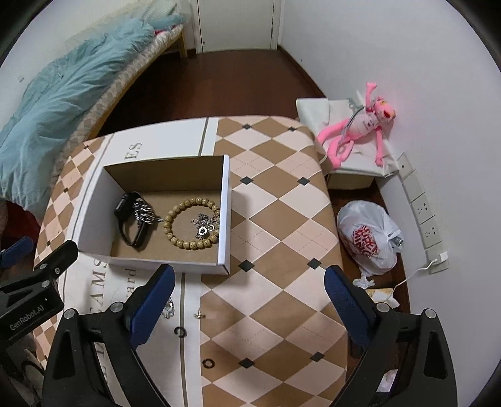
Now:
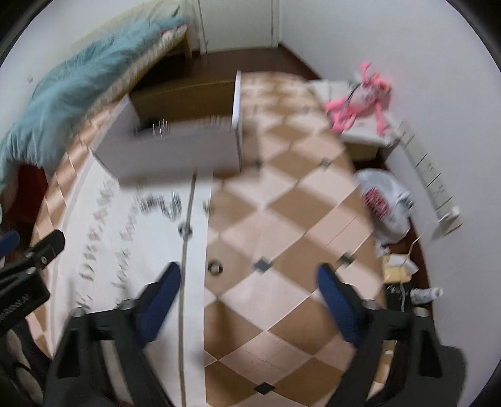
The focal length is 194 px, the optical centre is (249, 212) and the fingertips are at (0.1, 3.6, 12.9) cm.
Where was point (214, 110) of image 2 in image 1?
[200, 185]
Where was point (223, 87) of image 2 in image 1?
[210, 162]
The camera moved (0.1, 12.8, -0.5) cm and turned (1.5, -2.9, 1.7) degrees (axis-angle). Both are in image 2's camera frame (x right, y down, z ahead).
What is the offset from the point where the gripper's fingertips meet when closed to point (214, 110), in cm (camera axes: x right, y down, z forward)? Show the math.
Match in image 1: (200, 185)
Lens distortion: too large to triangulate
Depth by eye ≈ 26.1 cm
Right of the camera ≈ -5.3 cm
Down from the camera ≈ -15.6 cm
Offset = (right, down, depth) − fingertips = (-5.3, -15.6, 26.1) − (0.1, 3.6, 12.9) = (-5.4, -19.2, 13.2) cm
Between the fingers? no
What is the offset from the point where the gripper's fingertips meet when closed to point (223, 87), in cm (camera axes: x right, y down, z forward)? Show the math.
Match in image 1: (210, 162)
Lens distortion: too large to triangulate
Depth by eye ≈ 22.9 cm
Right of the camera ≈ -3.6 cm
Down from the camera ≈ -17.5 cm
Offset = (right, down, depth) − fingertips = (-3.6, -17.5, 22.9) − (0.1, 3.6, 12.9) = (-3.7, -21.1, 10.0) cm
Between the fingers? no
